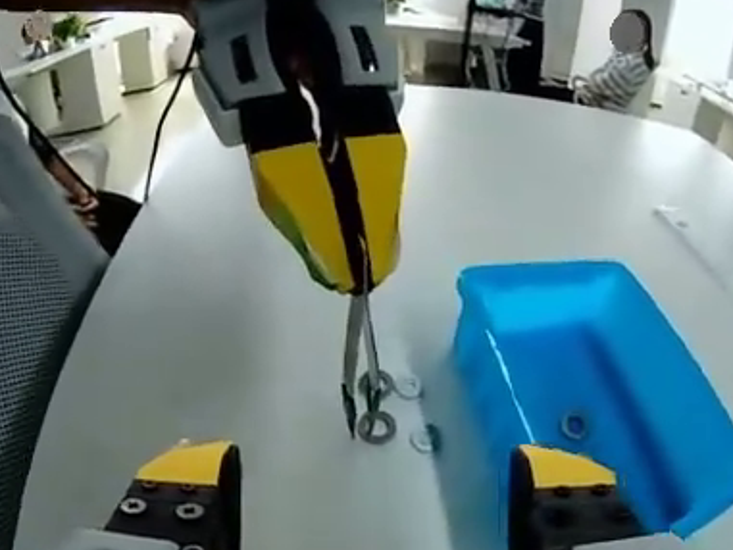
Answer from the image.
Is the spot at (303, 354) more distant from the camera than 10 centimeters? Reply YES or NO.

YES

Please tell me the depth of the spot at (266, 87) as seen from the camera. (in cm) Number only.

12.2

Estimate how far the spot at (637, 412) lies from the spot at (303, 354) in the physical scene. (in cm) Number only.

20.6

What's the 3D distance the spot at (447, 81) to the spot at (276, 329)? (in cm) Number only.

278.3

the depth at the spot at (99, 100)? (in cm) Number only.

250.3

How far away does the spot at (637, 412) sit from the point where this was shot? (in cm) Number only.

19.5

From where this photo was taken, how far away is the spot at (276, 329)? (in cm) Number only.

24.5

